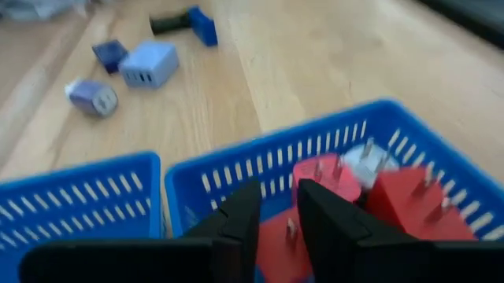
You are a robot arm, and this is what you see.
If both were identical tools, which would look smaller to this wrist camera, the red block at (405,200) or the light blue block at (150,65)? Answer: the light blue block
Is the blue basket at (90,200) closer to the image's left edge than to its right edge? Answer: yes
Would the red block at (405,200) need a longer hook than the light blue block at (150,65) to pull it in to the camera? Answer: no
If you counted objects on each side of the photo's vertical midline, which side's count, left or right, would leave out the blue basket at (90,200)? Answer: right
